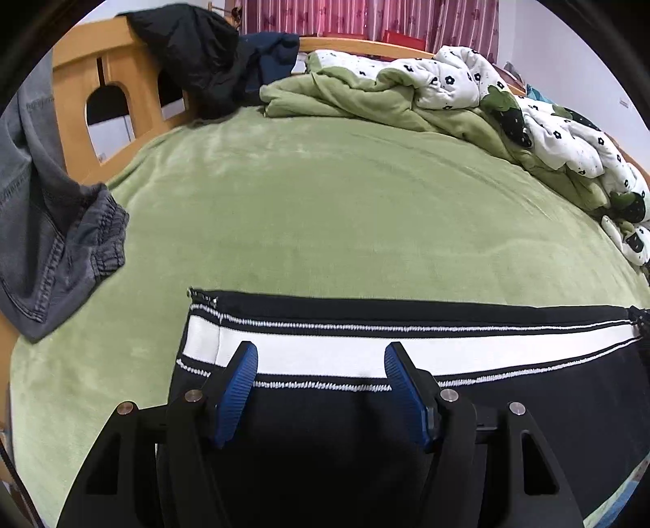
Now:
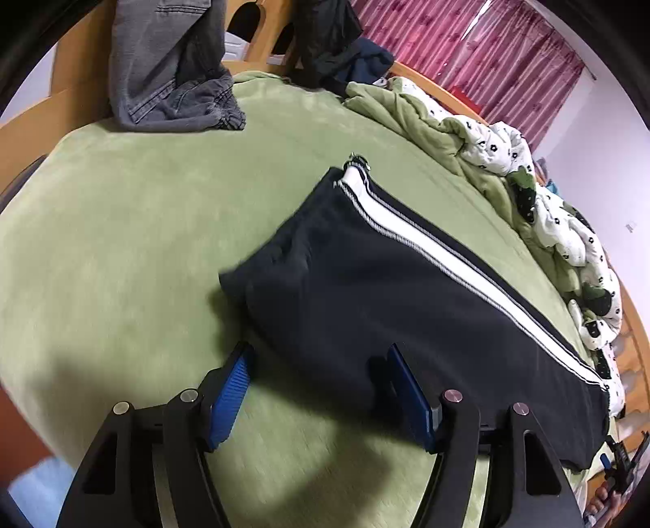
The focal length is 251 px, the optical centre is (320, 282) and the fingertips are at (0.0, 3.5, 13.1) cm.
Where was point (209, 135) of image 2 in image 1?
[94, 300]
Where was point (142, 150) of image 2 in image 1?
[52, 366]
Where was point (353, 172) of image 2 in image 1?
[196, 325]
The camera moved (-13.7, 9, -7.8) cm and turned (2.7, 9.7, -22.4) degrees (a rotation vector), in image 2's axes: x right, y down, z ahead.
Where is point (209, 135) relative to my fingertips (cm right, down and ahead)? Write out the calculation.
Match in image 1: (94, 300)
Lens distortion: too large to triangulate
Depth ≈ 21.9 cm
Right of the camera ≈ -12.2 cm
Down from the camera ≈ -16.1 cm
Offset = (right, down, depth) − fingertips = (-12.2, -16.1, 21.9) − (0.0, 3.5, 13.1) = (-12.2, -19.6, 8.8) cm
Between the fingers? no
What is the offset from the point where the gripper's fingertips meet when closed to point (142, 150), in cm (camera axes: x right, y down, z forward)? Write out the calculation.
Match in image 1: (52, 366)
Lens distortion: too large to triangulate
Depth ≈ 15.6 cm
Right of the camera ≈ -15.7 cm
Down from the camera ≈ -11.7 cm
Offset = (right, down, depth) − fingertips = (-15.7, -11.7, 15.6) − (0.0, 3.5, 13.1) = (-15.7, -15.2, 2.5) cm
Between the fingers? no
